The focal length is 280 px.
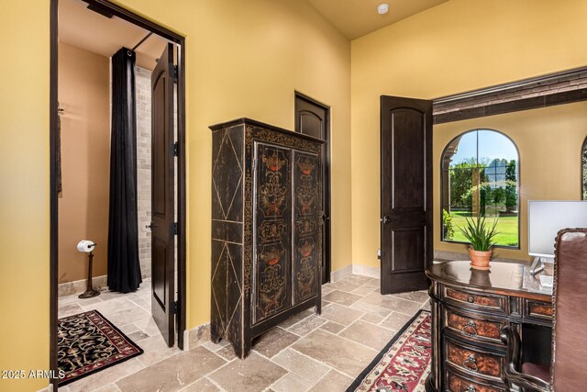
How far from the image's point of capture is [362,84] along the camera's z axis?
455 centimetres

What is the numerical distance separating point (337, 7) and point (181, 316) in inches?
168

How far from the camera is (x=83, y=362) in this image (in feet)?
7.11

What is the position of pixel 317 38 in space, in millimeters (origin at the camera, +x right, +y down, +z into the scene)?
(348, -2261, 3949)

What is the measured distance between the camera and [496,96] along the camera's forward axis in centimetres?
501

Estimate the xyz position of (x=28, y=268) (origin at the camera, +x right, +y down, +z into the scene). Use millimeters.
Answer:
(-1561, 428, 1626)

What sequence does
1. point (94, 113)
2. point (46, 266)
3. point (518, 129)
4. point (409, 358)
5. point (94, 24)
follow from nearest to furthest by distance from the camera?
point (46, 266), point (409, 358), point (94, 24), point (94, 113), point (518, 129)

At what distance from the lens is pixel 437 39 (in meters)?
3.85

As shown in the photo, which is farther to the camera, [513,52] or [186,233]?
[513,52]

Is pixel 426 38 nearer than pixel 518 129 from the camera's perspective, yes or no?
Yes

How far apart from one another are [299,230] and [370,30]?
3610mm

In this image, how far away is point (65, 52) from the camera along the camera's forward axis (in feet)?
12.0

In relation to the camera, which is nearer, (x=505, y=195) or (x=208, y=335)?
(x=208, y=335)

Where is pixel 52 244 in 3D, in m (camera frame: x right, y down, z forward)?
(-1.49, 0.30, 1.71)

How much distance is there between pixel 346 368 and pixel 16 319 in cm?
213

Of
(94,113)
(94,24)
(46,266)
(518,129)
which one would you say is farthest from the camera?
(518,129)

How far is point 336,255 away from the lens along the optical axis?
13.9 ft

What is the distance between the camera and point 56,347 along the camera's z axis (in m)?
1.72

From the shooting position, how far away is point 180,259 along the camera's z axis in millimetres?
2348

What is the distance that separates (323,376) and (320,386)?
104 mm

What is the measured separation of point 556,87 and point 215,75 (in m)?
5.42

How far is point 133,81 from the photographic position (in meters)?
3.92

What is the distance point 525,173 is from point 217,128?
260 inches
